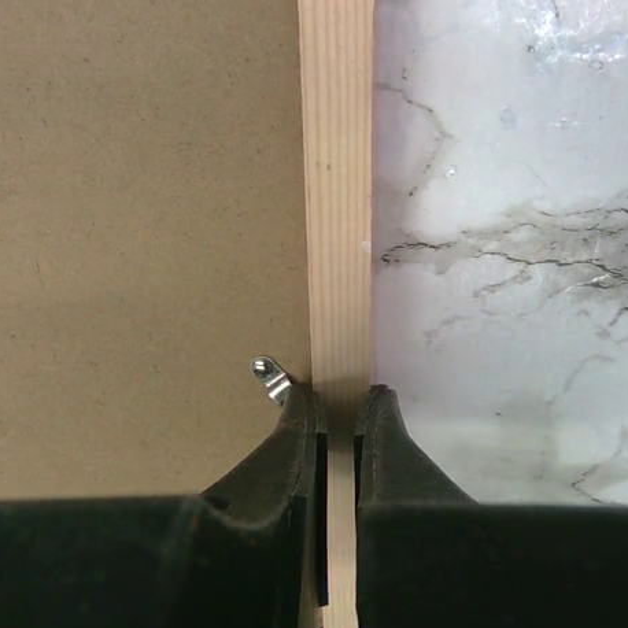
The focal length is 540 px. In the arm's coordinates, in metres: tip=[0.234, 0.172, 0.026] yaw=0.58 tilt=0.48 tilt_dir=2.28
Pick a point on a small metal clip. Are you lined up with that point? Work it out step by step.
Small metal clip: pixel (269, 373)
Spot straight below the gripper: (350, 403)
Gap right in the picture ~ -0.025 m
Gap up in the picture ~ 0.004 m
Picture right, in the arm's axes = (cos(yaw), sin(yaw)) = (cos(0.58), sin(0.58)) = (0.836, 0.548)
Picture up, in the arm's axes = (-sin(yaw), cos(yaw)) = (-0.548, 0.836)
Move = gap right * picture right + gap up * picture up = -0.025 * (0.836, 0.548) + 0.004 * (-0.548, 0.836) = (-0.023, -0.010) m
New position = tip + move = (0.234, 0.172) + (-0.023, -0.010) = (0.211, 0.162) m
Distance to move = sqrt((-0.023)**2 + (-0.010)**2) = 0.025 m
Lined up (within 0.02 m)? 0.025 >= 0.02, so no
